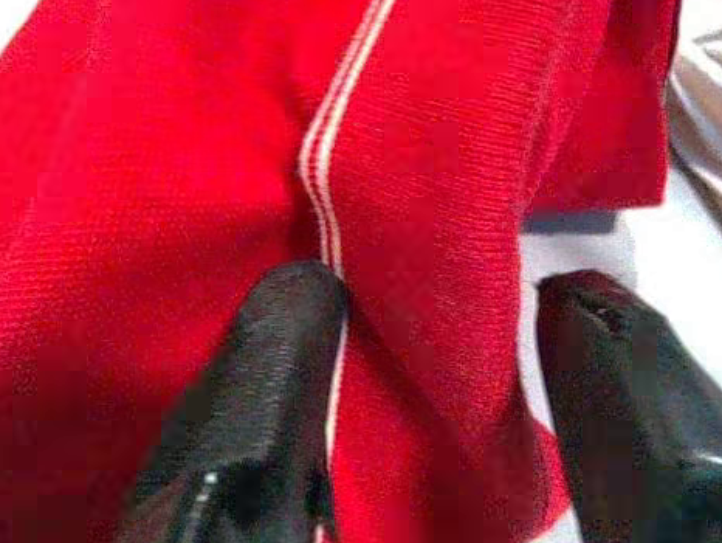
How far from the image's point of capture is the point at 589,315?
0.079m

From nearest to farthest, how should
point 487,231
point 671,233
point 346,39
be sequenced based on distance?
point 487,231
point 346,39
point 671,233

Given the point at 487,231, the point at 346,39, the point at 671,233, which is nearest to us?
the point at 487,231

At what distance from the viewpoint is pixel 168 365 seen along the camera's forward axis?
3.78 inches

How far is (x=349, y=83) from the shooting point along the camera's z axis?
0.096m

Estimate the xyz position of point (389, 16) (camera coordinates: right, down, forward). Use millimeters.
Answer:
(4, -39, 94)

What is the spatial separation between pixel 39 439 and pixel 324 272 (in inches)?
1.75

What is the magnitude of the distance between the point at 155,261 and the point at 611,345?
0.202ft

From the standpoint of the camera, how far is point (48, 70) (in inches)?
4.19

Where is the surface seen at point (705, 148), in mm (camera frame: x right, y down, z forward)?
(114, -41, 201)

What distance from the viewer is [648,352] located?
0.229ft

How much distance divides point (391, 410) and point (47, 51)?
83 mm

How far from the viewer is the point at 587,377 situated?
0.077m

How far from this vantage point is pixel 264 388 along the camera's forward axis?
6.6cm

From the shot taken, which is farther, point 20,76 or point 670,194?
point 670,194

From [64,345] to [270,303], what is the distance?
0.027 metres

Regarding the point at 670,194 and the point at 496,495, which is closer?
the point at 496,495

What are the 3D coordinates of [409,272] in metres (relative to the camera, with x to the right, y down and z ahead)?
(0.007, 0.000, 0.087)

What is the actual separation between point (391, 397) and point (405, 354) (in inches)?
0.41

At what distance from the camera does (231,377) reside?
6.8 centimetres

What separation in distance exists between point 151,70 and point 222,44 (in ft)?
0.046

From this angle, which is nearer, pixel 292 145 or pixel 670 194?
pixel 292 145

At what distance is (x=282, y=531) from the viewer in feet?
0.215
